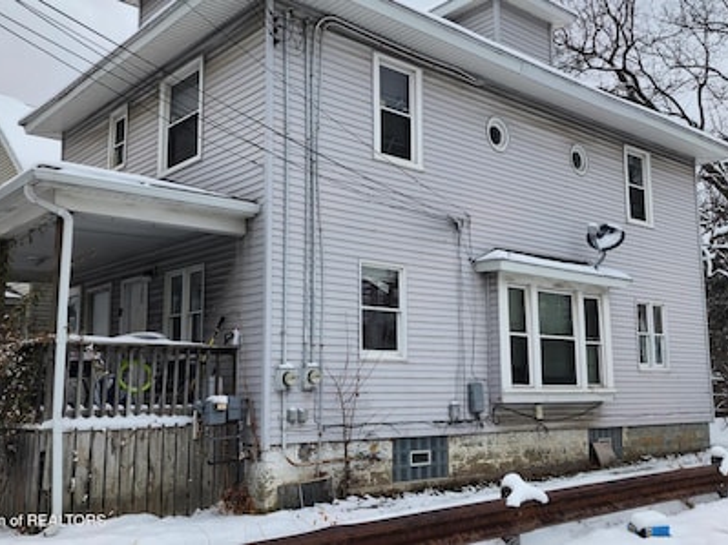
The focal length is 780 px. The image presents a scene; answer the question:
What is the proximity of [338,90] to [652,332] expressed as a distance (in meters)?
7.62

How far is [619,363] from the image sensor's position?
1296 centimetres

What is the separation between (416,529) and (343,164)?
5.35 metres

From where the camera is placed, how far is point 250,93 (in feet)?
31.7

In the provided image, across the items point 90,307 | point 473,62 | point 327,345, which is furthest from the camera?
point 90,307

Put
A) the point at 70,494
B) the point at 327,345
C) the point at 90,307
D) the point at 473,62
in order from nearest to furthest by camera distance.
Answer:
the point at 70,494, the point at 327,345, the point at 473,62, the point at 90,307

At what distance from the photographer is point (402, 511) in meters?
8.48

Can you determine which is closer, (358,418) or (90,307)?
(358,418)

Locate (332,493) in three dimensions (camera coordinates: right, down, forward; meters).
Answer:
(-0.36, 2.56, 9.04)

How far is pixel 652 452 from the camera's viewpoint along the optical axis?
1348 centimetres

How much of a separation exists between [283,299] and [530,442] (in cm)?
466

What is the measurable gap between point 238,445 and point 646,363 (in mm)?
8094

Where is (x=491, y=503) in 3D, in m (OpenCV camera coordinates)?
(1.02, 1.85, 6.22)

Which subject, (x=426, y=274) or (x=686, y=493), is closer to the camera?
(x=686, y=493)

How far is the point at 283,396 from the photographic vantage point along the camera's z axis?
8.74 meters

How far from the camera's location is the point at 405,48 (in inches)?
415

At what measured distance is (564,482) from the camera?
35.8 feet

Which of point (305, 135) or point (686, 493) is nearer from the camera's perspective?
point (686, 493)

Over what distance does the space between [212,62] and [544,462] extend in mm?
7417

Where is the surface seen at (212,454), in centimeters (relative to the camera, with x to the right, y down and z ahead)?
(-169, 203, 865)

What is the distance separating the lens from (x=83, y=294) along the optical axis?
13.3m

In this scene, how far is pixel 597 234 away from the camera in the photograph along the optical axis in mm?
12648

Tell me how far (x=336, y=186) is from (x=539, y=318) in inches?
148
